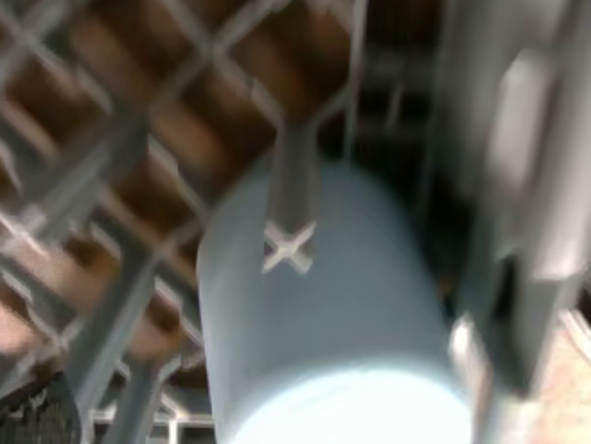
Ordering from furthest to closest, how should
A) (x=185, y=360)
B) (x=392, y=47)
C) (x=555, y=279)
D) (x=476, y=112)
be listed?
1. (x=185, y=360)
2. (x=392, y=47)
3. (x=476, y=112)
4. (x=555, y=279)

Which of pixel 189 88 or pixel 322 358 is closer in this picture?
pixel 322 358

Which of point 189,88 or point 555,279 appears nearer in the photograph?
point 555,279

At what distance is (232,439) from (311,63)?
117 mm

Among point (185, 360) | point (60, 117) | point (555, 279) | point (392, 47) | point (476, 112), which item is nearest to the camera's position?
point (555, 279)

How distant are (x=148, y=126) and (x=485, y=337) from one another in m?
0.12

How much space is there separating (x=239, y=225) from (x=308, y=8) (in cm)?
7.1

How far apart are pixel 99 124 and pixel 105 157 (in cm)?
2.4

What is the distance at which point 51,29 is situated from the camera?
0.18m

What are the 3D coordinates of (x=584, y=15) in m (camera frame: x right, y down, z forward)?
(0.051, -0.036, 0.097)

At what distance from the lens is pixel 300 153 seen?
16.5cm

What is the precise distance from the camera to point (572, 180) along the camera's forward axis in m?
0.10

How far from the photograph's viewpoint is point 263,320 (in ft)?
0.44

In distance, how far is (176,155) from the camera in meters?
0.20

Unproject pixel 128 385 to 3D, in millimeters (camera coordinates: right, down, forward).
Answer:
(-64, 63, 235)

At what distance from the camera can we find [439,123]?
0.18m

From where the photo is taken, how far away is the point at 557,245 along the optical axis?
110mm

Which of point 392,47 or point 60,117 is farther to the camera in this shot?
point 60,117

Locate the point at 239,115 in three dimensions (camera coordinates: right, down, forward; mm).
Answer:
(-18, -36, 198)

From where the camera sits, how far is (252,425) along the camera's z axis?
12.5 cm

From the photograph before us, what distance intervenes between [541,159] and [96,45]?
142 millimetres

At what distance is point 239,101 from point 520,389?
0.405ft

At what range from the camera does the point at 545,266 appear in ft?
0.37
